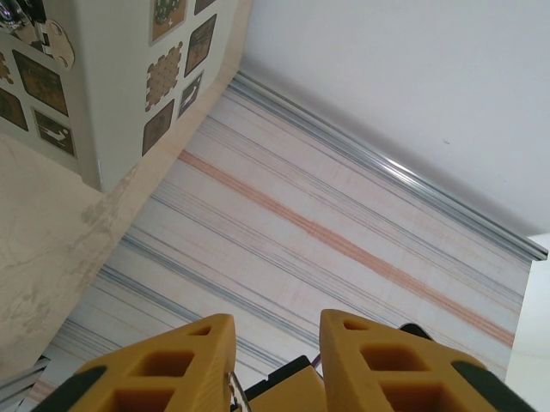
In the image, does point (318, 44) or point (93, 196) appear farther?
point (318, 44)

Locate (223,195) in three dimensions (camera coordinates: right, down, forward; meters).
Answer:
(-0.111, -0.020, 0.768)

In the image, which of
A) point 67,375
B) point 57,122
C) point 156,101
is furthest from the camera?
point 67,375

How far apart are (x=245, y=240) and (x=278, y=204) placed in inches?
4.60

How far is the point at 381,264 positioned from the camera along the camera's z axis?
81.5 cm

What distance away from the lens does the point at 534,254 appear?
0.93 metres

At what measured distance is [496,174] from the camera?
803mm

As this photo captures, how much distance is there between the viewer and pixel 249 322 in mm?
707

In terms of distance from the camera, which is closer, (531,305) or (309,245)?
(309,245)

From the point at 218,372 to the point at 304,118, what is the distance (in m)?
0.83

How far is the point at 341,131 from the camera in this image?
2.845ft

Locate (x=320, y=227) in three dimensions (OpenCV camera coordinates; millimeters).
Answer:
(116, 57, 803)

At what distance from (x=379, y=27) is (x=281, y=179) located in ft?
1.24

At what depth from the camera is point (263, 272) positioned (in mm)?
742

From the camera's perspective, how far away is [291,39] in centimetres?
75.1

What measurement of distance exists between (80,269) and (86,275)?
1.81 inches

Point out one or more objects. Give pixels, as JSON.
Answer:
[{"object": "thin metal wire", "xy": [240, 397]}]

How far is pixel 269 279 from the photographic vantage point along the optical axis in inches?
29.16
